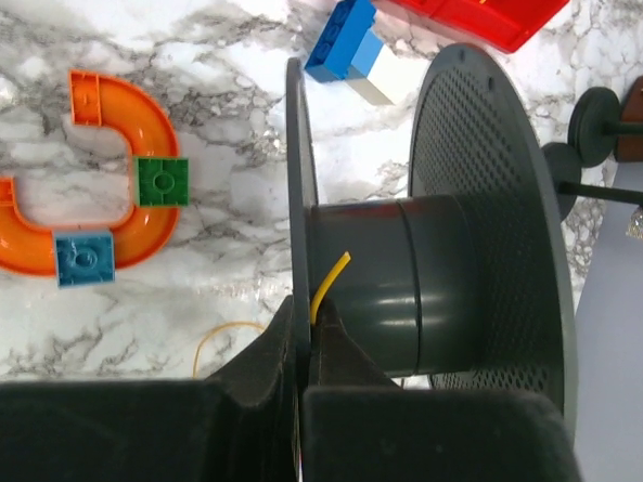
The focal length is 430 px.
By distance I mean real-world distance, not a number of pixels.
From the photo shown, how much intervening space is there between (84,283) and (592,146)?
0.623 metres

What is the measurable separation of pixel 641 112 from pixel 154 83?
64.3 centimetres

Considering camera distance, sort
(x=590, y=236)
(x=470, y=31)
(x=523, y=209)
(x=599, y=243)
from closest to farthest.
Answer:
(x=523, y=209)
(x=470, y=31)
(x=590, y=236)
(x=599, y=243)

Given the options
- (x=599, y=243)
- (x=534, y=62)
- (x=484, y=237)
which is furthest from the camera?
(x=599, y=243)

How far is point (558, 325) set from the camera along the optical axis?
10.8 centimetres

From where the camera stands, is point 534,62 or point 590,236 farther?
point 590,236

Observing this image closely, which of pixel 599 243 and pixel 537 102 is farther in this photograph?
pixel 599 243

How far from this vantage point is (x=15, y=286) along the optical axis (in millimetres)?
278

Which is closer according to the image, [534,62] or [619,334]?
[534,62]

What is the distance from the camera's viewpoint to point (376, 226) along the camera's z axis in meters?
0.166

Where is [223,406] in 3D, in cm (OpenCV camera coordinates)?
(-1.0, 1.6, 4.1)

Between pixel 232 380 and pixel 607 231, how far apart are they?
0.817 m

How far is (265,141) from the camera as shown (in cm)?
34.6

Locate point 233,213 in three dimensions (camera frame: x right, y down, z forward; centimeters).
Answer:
(-7.1, -2.2, 34.5)

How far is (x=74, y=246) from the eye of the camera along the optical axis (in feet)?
0.847

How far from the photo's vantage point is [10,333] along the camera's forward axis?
0.282 meters

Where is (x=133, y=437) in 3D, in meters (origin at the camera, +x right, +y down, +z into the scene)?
(-0.014, 0.015, 0.031)

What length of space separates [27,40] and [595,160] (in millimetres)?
652

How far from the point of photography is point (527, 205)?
12.0cm

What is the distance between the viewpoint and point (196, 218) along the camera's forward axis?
33.1cm

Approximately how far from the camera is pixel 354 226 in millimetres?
166

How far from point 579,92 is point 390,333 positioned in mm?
564

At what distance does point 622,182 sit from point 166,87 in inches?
28.91
